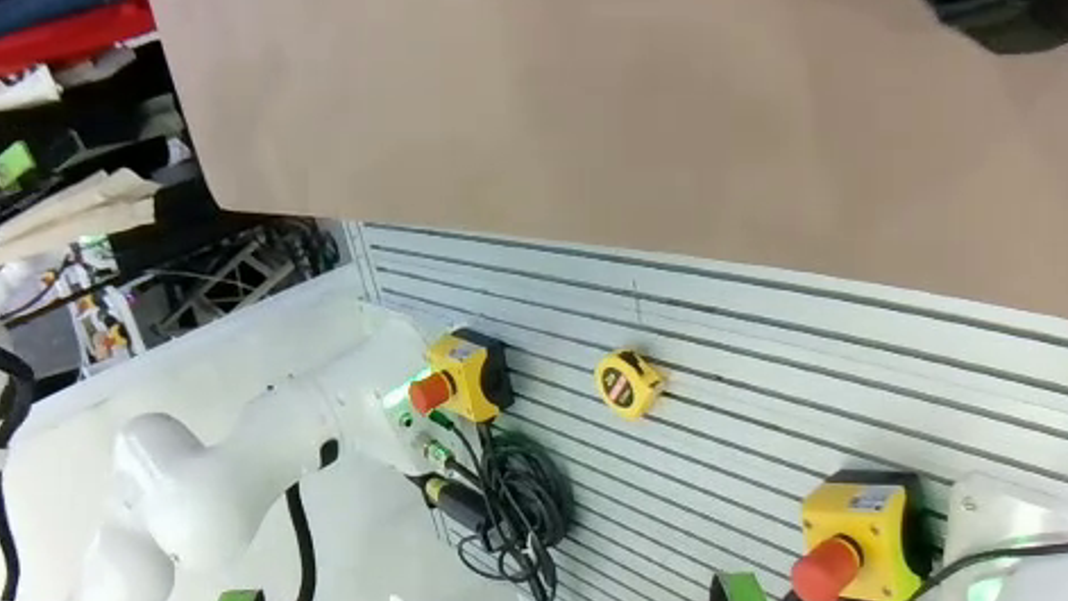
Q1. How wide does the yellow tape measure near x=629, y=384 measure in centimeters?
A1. 6.1 centimeters

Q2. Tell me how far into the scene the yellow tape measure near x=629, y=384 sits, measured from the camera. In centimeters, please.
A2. 71.3 centimeters

